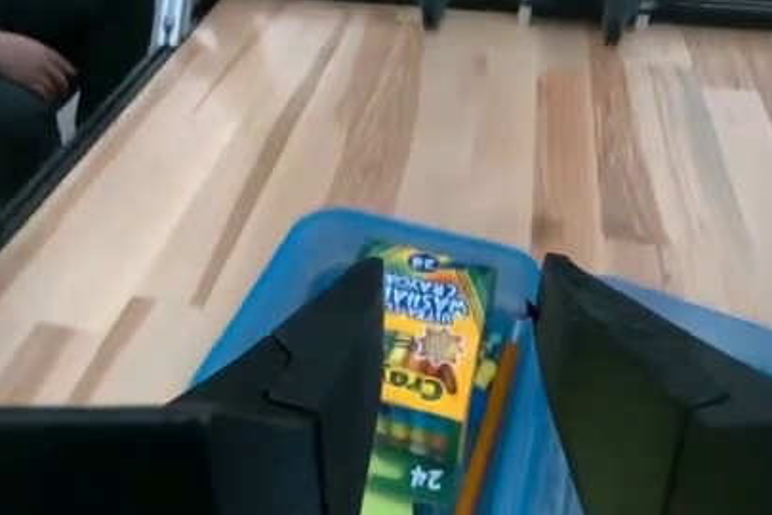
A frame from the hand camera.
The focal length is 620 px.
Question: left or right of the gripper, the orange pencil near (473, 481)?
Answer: right

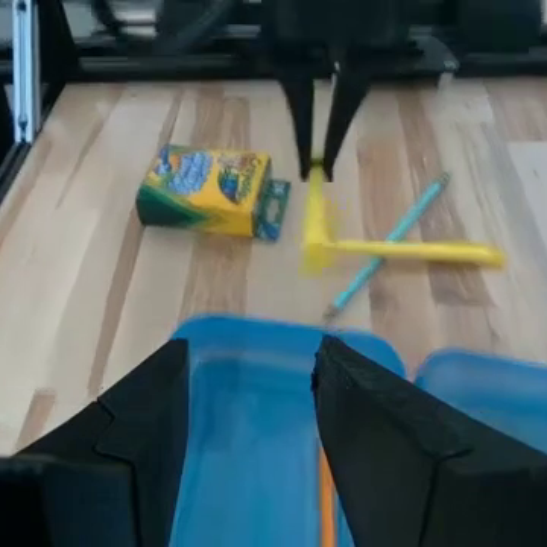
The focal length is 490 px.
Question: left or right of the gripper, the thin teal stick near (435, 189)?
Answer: right

